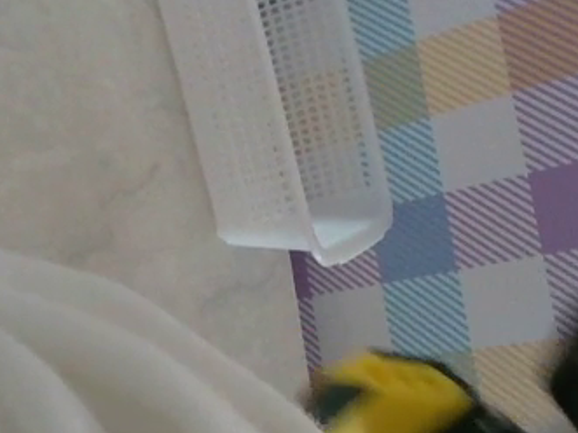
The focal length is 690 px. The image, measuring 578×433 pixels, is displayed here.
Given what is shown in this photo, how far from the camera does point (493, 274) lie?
756 millimetres

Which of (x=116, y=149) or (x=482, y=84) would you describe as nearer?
(x=116, y=149)

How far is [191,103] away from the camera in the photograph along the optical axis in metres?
0.615

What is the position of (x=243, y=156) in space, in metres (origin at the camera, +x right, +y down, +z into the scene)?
(-0.039, -0.050, 0.585)

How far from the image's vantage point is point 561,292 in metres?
0.728

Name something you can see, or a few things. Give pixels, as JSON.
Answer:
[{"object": "basket", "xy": [275, 63]}]

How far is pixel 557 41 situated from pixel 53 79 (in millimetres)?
529

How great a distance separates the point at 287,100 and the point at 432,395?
578 mm

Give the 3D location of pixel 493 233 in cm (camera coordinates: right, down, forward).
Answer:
(21.7, 1.9, 76.1)

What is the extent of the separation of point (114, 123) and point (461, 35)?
438 mm

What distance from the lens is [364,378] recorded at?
0.251 metres

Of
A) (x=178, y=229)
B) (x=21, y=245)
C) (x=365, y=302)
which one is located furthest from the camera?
(x=365, y=302)

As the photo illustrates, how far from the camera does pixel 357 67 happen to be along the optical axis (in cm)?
77.5

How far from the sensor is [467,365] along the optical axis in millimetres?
757

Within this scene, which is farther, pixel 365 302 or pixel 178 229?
pixel 365 302

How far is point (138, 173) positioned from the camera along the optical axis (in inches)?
21.08

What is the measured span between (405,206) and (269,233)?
26.0cm

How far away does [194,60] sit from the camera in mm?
600
